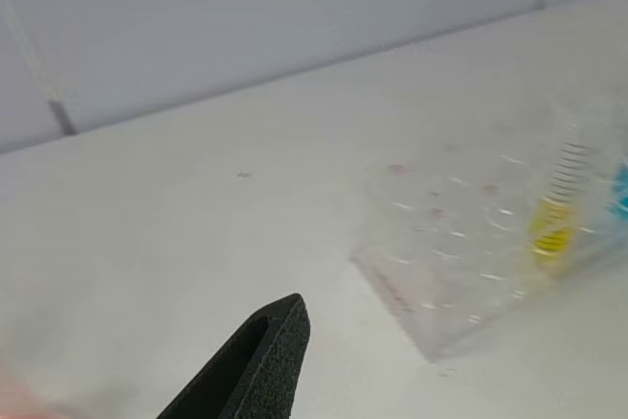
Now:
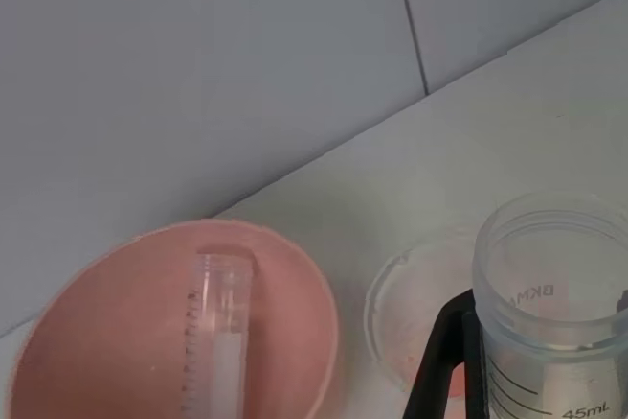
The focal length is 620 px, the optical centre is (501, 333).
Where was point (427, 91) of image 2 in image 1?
[68, 130]
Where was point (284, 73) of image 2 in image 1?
out of view
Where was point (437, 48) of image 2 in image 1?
[70, 90]
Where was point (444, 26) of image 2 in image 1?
[76, 68]
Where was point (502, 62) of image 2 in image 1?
[161, 119]
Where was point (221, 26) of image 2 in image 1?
out of view
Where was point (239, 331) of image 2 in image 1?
out of view
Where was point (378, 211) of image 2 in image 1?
out of view
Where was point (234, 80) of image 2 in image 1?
out of view
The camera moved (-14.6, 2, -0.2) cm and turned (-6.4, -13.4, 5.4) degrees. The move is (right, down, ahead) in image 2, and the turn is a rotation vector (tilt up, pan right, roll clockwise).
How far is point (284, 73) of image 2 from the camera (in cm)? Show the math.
Match in image 1: out of view, so can't triangulate
Depth ≈ 36.1 cm
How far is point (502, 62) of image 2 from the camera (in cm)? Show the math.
Match in image 1: (161, 119)
Lens distortion: small
Without the rotation = (161, 119) rotated by (6.4, 13.4, -5.4) degrees = (301, 88)
Shift in x = 301 − 502 = -201 px
Pixels from centre = 301 − 501 = -200 px
Depth = (focal length × move right − pixels from centre × move ahead) ÷ shift = (620 × (-14.6) − (-200) × (-0.2)) ÷ (-201) = (-9052 − 40) ÷ (-201) = -9092 ÷ (-201) = 45.2 cm
